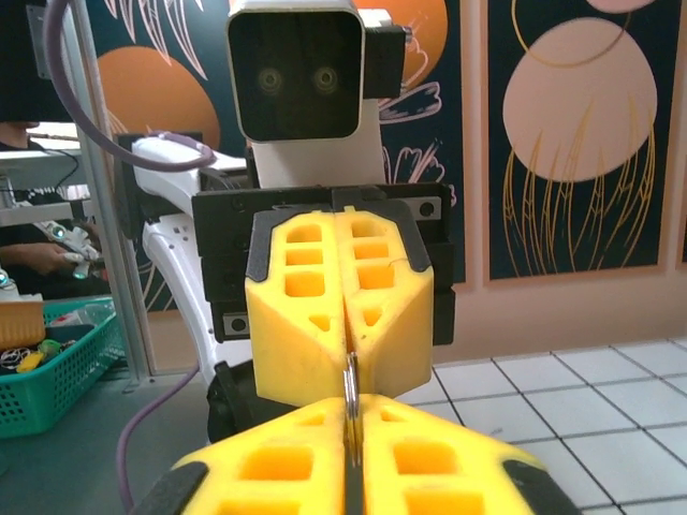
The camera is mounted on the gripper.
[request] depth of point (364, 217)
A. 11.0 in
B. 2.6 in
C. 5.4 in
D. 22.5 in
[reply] C
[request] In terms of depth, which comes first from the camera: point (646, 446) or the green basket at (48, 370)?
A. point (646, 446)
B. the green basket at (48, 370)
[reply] A
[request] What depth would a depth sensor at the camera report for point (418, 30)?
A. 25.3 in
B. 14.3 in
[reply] A
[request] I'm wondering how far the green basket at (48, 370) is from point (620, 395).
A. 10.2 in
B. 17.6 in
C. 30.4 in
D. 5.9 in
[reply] C
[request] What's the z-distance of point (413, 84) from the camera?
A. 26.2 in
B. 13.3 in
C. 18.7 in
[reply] A
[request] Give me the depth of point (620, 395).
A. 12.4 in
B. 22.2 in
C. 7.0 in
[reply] B
